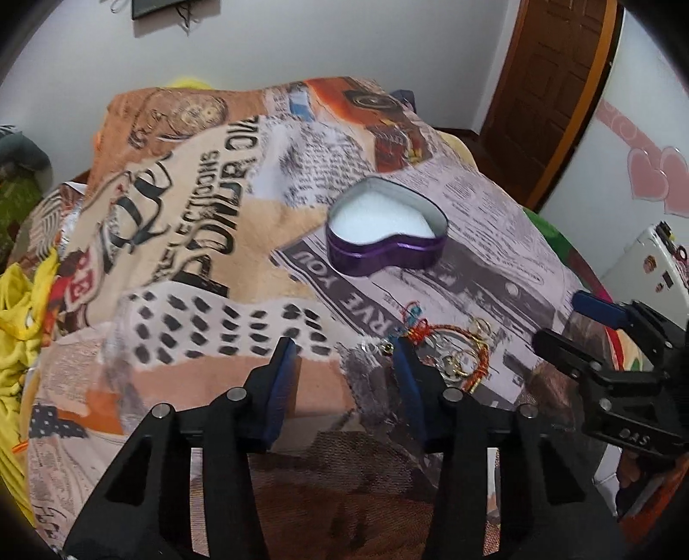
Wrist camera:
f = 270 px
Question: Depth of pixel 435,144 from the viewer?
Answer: 39.2 cm

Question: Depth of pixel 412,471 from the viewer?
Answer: 9.8 cm

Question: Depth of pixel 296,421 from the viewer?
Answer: 10.7 cm

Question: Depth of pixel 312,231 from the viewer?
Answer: 23.8 cm

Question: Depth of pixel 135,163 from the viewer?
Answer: 30.9 cm

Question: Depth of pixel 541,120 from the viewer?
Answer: 119.2 cm

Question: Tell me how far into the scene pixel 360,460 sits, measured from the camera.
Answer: 9.9 cm

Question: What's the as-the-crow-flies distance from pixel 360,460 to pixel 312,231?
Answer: 19.0 cm

